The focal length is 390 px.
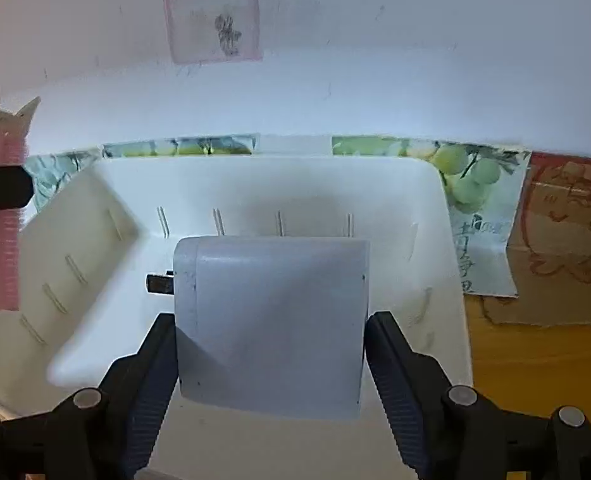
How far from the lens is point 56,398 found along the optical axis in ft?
0.760

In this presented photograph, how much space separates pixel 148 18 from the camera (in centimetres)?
24.5

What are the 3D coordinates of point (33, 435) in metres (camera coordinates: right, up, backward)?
(-0.055, -0.043, -0.062)

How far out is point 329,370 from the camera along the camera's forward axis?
97 mm

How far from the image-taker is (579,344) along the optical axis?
229mm

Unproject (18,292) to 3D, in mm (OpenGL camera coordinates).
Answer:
(-119, -24, -136)

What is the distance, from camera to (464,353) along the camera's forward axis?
14.9 centimetres

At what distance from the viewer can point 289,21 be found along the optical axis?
23.4 centimetres

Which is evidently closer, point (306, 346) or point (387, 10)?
point (306, 346)

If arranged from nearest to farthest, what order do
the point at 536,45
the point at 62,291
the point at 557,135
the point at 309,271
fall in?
1. the point at 309,271
2. the point at 536,45
3. the point at 557,135
4. the point at 62,291

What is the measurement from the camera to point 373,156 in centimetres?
28.0

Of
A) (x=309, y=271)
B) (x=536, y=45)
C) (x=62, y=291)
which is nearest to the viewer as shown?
(x=309, y=271)

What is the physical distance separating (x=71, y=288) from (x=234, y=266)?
28.1 cm

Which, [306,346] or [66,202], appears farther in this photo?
[66,202]

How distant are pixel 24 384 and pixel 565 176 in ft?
1.504

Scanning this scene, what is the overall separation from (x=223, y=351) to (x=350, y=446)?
0.131 meters

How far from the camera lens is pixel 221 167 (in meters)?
0.309

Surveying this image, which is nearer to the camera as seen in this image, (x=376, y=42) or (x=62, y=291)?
(x=376, y=42)

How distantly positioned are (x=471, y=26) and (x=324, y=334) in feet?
0.742

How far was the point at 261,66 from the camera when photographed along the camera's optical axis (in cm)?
25.8

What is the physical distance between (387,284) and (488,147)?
131mm

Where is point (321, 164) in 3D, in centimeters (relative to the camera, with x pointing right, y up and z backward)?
(2.0, 5.7, -29.0)

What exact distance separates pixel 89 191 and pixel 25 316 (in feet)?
0.435
